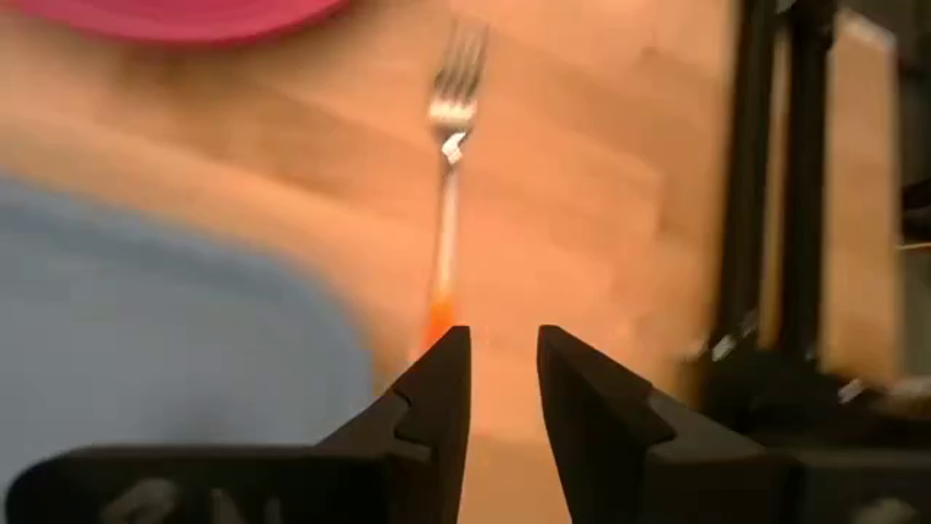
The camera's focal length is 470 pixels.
the fork located at x=445, y=204 fingertip range	6 inches
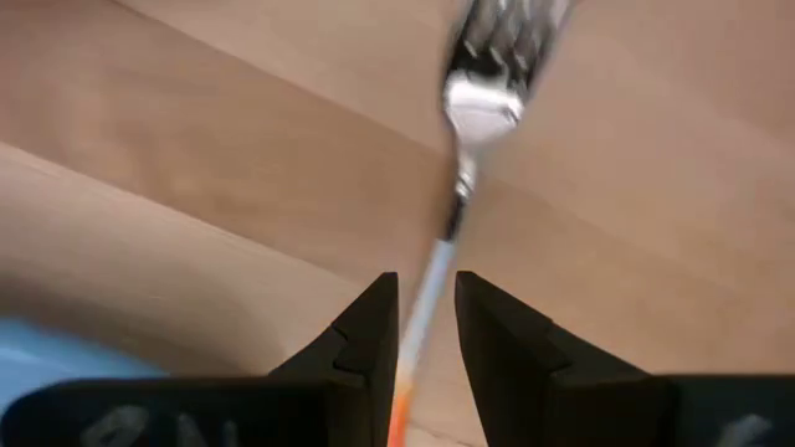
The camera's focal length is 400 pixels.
the fork located at x=478, y=113 fingertip range	2 inches
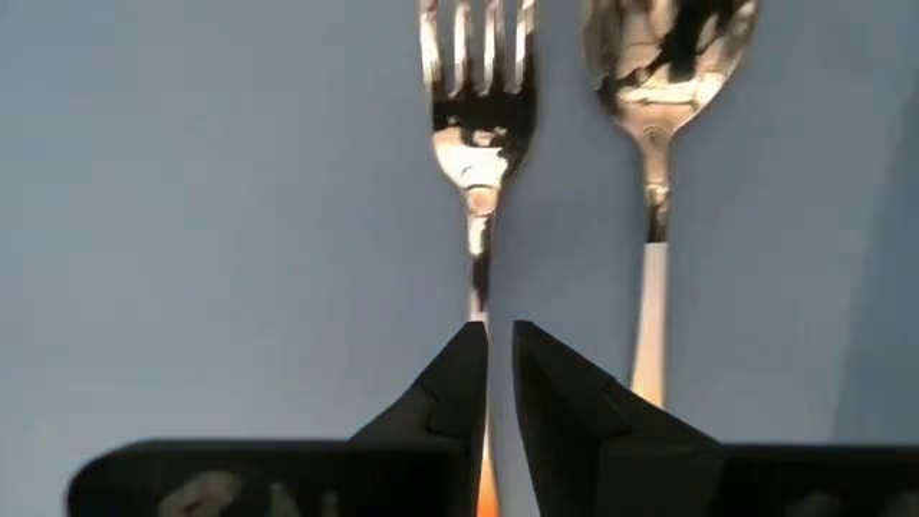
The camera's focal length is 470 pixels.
the orange-handled fork located at x=477, y=86 fingertip range	2 inches
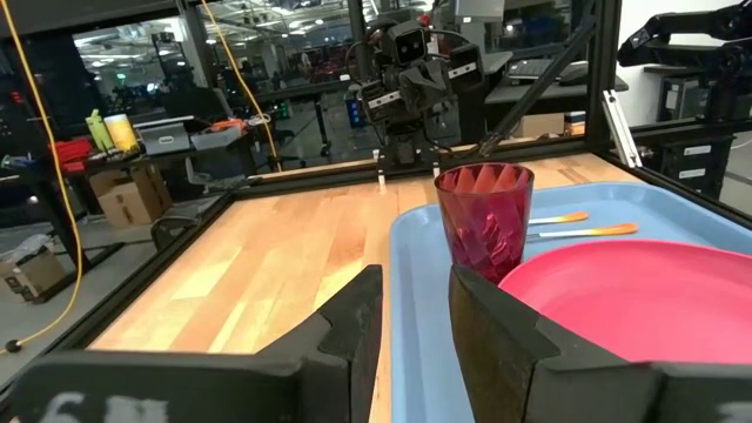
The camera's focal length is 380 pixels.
the cup fingertip range	10 inches
